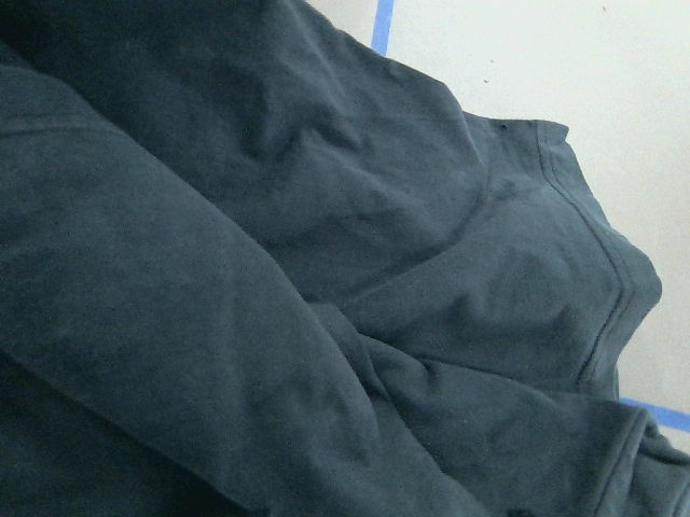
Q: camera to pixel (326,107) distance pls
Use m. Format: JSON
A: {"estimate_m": 0.217}
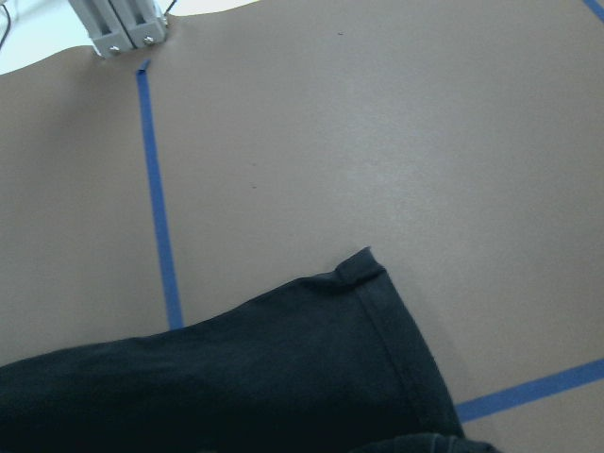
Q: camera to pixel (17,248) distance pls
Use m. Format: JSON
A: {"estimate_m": 0.328}
